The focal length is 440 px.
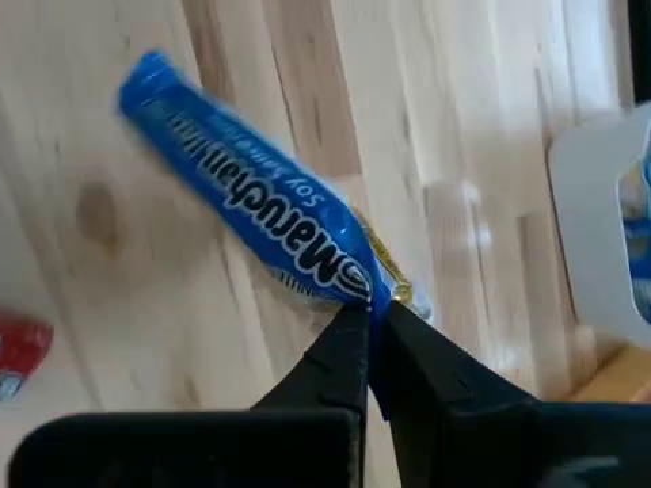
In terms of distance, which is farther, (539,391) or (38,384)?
(539,391)

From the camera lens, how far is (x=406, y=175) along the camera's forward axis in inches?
11.72

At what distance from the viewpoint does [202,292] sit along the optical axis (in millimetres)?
240

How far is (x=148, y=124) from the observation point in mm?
140

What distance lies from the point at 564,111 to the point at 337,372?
387 mm

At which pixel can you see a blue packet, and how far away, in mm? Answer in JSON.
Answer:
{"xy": [247, 198], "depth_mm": 112}

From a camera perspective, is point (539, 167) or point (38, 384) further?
point (539, 167)

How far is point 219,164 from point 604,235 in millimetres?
331

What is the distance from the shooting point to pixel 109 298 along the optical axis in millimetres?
219

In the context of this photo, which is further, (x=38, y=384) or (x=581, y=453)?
(x=38, y=384)

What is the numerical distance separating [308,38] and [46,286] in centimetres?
19.3

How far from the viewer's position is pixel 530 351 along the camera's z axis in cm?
37.0

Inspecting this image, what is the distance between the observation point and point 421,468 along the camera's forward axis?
0.230 ft

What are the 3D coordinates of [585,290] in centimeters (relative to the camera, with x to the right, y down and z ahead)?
(22.3, 4.0, 37.0)

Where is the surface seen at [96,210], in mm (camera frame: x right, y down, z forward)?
(-111, -16, 214)

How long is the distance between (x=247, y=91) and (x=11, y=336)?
16.5 cm

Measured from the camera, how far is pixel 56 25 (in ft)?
0.66

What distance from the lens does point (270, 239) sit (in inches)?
4.13
